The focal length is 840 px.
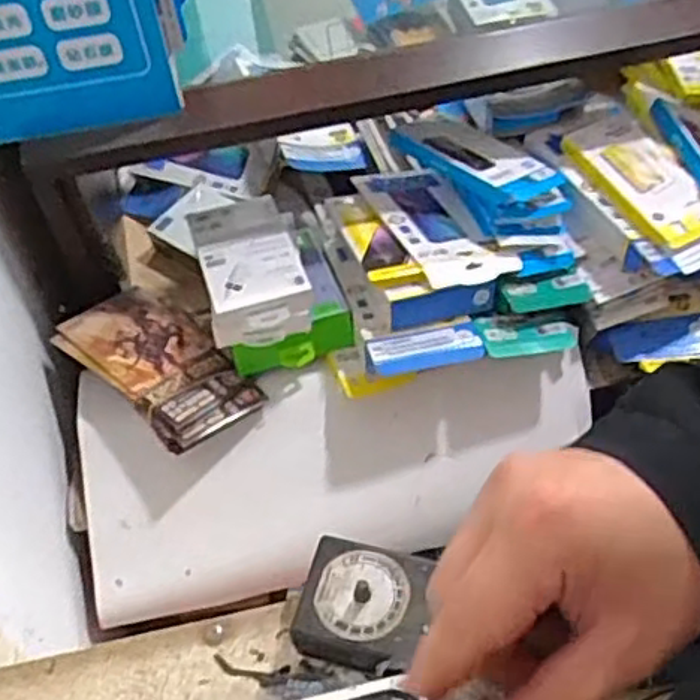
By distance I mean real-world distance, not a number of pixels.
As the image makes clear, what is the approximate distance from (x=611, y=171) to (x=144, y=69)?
535 mm

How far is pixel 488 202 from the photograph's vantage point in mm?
956

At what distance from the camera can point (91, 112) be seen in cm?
90.5

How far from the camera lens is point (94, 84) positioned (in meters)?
0.882

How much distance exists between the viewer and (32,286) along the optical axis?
0.938 m

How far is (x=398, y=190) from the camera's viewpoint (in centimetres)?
104.0

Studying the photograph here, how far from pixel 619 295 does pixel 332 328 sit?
0.336 meters

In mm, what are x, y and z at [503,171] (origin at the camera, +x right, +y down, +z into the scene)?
(175, -203, 968)

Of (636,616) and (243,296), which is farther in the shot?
(243,296)

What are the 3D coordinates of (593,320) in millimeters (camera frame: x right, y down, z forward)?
(285, -34, 979)

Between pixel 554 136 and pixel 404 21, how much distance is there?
0.385 meters

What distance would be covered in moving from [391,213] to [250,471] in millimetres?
342

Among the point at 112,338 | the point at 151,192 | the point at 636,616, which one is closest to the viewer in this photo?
the point at 636,616

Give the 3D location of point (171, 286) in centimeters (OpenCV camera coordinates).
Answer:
(-23.5, -8.3, 113.4)

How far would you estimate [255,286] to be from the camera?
3.009 ft

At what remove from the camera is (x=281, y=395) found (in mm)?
965

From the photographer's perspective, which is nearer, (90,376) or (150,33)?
(150,33)

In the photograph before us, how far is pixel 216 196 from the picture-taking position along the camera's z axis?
118.9 cm

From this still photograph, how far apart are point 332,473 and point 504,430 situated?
0.690 ft

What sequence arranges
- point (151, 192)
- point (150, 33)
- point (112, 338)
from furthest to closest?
point (151, 192) > point (112, 338) > point (150, 33)

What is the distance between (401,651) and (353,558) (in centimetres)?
4.6

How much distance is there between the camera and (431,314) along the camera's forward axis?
938 millimetres

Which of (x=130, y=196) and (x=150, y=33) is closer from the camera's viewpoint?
(x=150, y=33)
